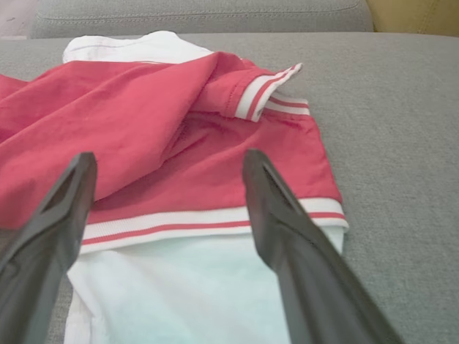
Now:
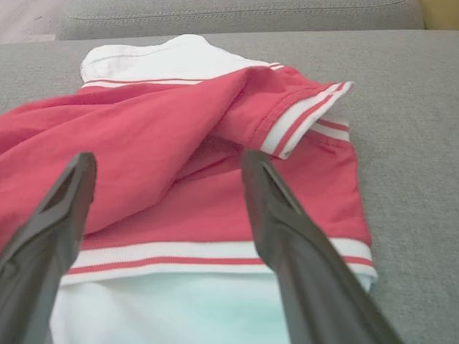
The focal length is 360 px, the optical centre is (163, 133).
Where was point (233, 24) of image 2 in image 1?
[198, 26]
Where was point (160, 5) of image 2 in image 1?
[129, 7]
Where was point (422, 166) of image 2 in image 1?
[351, 147]
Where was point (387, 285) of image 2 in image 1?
hidden
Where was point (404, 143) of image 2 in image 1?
[337, 127]
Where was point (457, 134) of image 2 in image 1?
[384, 120]
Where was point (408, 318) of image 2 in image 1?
hidden
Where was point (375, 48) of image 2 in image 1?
[321, 47]
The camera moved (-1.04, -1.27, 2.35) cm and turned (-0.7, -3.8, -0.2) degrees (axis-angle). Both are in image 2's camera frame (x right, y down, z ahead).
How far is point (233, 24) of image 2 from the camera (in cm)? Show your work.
In image 1: (198, 26)
Lens distortion: small
With the camera's turn undone = (198, 26) rotated by (0.7, 3.8, 0.2) degrees = (223, 20)
Parallax in x = 223 − 233 = -10 px
Pixels from centre = 223 − 163 = 60 px
Depth = (focal length × move right − pixels from centre × move ahead) ÷ parallax = (360 × (-1.04) − 60 × 2.35) ÷ (-10) = (-374.4 − 141) ÷ (-10) = -515.4 ÷ (-10) = 51.5 cm
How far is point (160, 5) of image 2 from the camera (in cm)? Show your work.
In image 1: (129, 7)
Lens distortion: small
With the camera's turn undone = (129, 7) rotated by (0.7, 3.8, 0.2) degrees = (153, 2)
Parallax in x = 153 − 160 = -7 px, too small to triangulate
Estimated depth ≈ 52.7 cm
